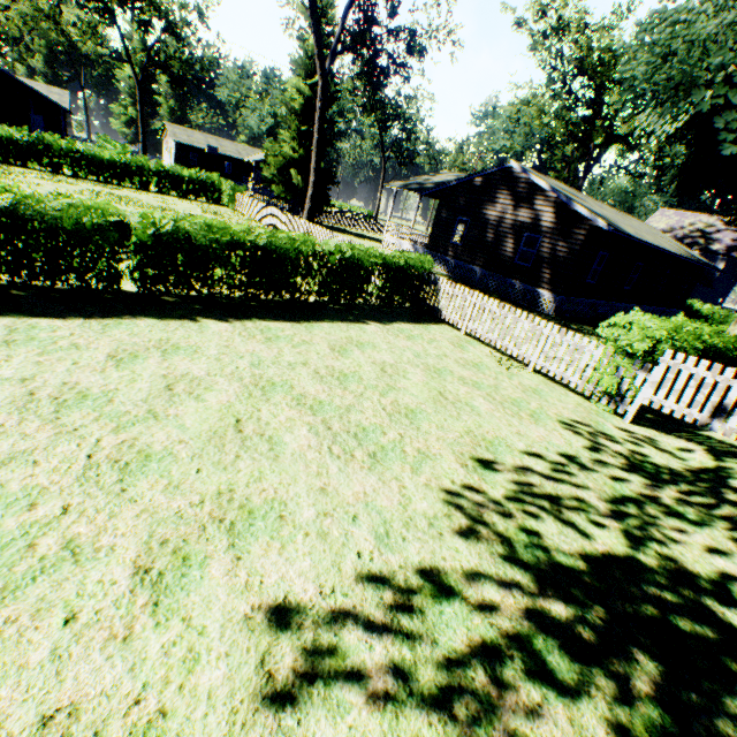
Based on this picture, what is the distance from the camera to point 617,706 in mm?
2908

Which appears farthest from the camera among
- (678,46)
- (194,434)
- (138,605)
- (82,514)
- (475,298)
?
(678,46)

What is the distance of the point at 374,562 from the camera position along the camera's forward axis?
357cm

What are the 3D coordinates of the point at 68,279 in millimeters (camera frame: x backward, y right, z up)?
(-7156, -5826, 1733)

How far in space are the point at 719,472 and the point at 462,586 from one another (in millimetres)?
6300

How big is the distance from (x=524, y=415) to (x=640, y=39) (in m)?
23.4

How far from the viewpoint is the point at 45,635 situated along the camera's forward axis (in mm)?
2479

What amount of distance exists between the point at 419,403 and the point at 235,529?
403 centimetres

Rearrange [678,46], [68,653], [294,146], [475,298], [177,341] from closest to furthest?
1. [68,653]
2. [177,341]
3. [475,298]
4. [678,46]
5. [294,146]

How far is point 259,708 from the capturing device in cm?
239

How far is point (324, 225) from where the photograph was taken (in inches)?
1443

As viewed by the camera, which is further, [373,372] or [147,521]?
[373,372]

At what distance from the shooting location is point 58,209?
687cm

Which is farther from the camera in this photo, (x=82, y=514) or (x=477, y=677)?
(x=82, y=514)

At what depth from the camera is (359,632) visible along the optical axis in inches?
116

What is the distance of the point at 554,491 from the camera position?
5.30m

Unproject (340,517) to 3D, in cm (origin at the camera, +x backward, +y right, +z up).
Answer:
(-396, -30, -160)

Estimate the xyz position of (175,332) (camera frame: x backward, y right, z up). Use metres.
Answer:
(-7.10, -3.72, 0.70)

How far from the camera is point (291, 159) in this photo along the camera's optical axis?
31328 millimetres

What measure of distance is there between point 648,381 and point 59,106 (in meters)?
58.5

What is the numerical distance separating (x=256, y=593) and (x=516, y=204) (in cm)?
2199

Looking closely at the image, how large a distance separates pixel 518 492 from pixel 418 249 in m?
23.5

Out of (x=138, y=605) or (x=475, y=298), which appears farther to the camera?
(x=475, y=298)
